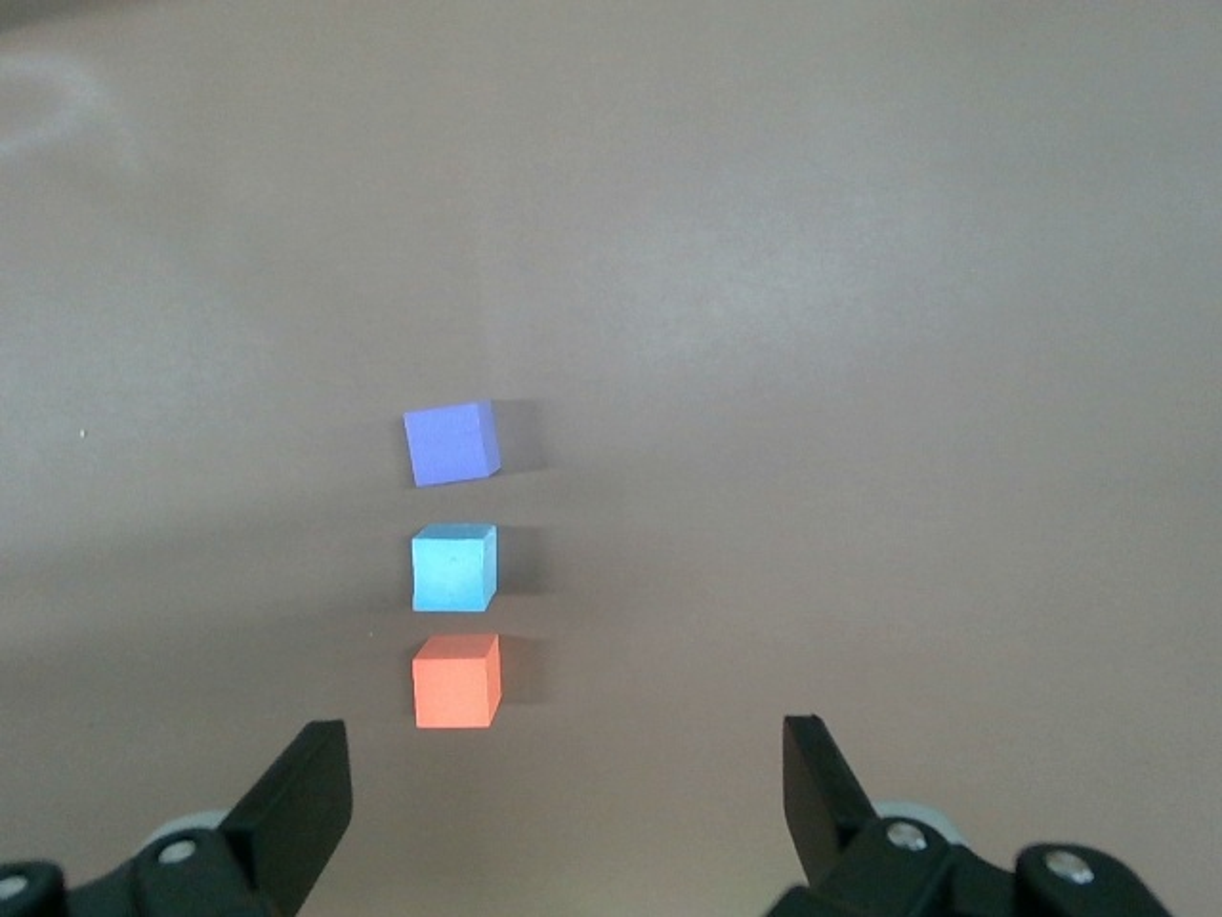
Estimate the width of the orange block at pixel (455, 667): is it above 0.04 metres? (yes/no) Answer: Yes
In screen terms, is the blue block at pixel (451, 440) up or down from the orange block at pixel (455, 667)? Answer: Up
